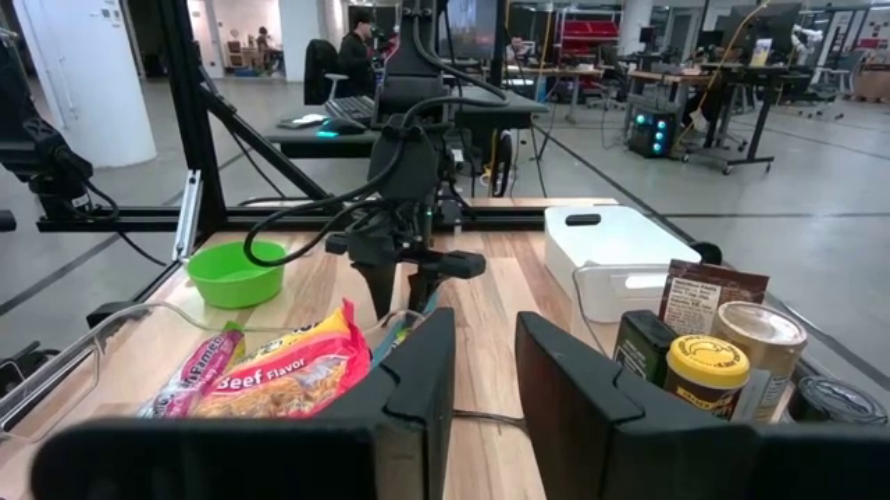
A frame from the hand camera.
Would you say the end effector should go up or down, in its camera view, to point directly at the ramen packet @ [285, 381]? Answer: down
fingertips to the ramen packet @ [285, 381], forward component along the gripper's axis only? (in m) Answer: 0.128 metres
Should the TCP slide left or right to align with the ramen packet @ [285, 381]? Answer: left
